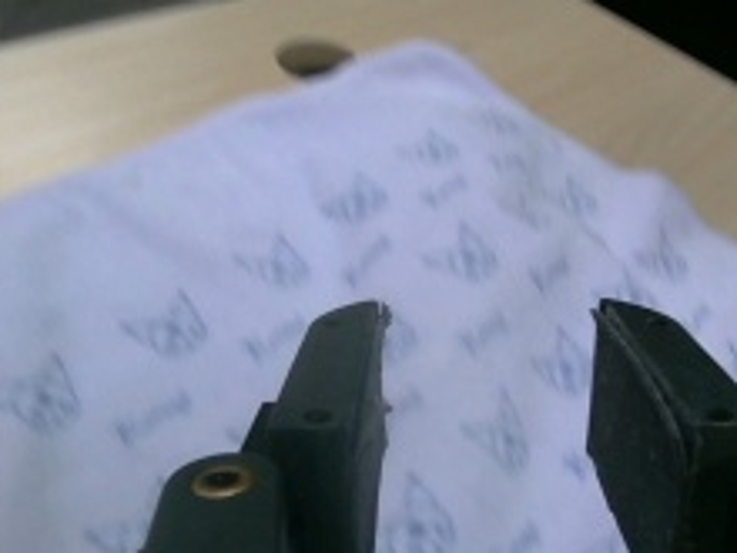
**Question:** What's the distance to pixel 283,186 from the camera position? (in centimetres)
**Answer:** Looks like 34.6 centimetres.

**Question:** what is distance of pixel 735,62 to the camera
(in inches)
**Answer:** Close to 40.6 inches.

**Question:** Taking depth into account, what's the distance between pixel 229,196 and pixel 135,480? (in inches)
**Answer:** approx 5.7 inches

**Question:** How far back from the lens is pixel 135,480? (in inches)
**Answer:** Roughly 9.1 inches.

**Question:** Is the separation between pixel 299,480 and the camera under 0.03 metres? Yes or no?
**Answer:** No.

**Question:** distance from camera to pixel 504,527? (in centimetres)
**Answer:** Depth: 23.7 centimetres.

